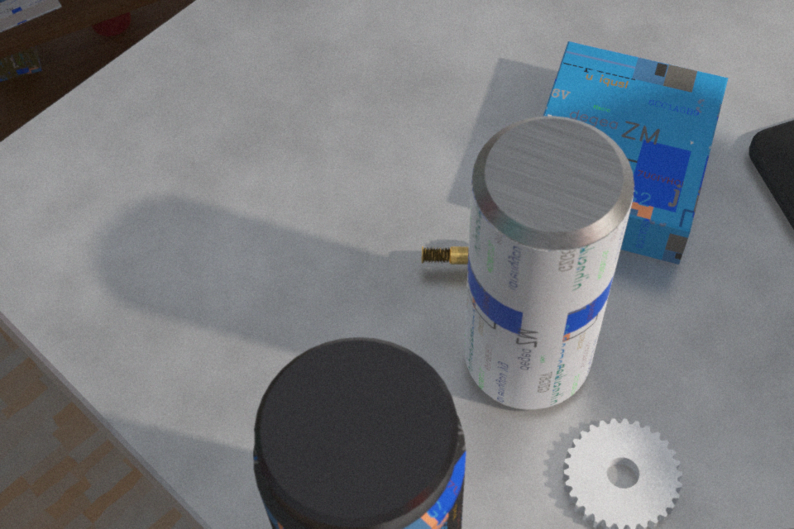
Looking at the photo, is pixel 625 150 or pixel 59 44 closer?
pixel 625 150

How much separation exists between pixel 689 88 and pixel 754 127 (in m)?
0.045

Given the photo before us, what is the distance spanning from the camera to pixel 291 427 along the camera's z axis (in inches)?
13.97

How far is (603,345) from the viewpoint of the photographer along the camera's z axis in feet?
1.694

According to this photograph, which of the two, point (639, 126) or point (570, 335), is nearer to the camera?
point (570, 335)

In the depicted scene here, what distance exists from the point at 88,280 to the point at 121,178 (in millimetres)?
55

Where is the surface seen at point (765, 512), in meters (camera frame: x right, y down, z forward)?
(0.143, 0.097, 0.478)

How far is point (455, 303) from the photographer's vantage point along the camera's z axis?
0.528 metres

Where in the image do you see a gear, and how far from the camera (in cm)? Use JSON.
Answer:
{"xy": [633, 454], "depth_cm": 48.4}

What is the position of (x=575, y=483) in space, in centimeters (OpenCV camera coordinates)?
(6.9, 8.6, 47.8)

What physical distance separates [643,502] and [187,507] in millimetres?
179

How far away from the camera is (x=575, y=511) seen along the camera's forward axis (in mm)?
480

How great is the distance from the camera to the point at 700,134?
1.756 ft

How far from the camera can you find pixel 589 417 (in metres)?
0.500

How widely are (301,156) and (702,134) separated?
181 millimetres

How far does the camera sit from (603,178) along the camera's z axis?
398mm

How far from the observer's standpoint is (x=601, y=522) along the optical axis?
474mm

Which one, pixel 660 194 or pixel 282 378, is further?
pixel 660 194
